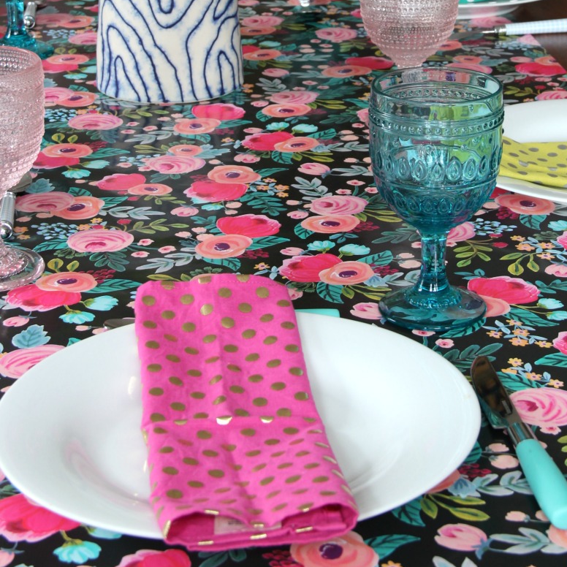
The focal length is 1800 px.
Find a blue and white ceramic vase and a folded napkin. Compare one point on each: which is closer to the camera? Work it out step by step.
Blue and white ceramic vase: at (169, 12), depth ≈ 149.1 cm
Folded napkin: at (233, 417), depth ≈ 105.8 cm
Comparison: 105.8 < 149.1
Closer to the camera: folded napkin
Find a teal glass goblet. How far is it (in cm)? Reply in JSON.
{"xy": [434, 177], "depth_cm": 114.7}
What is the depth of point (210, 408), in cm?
106.5
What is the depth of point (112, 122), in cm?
145.1
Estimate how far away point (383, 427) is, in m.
1.056
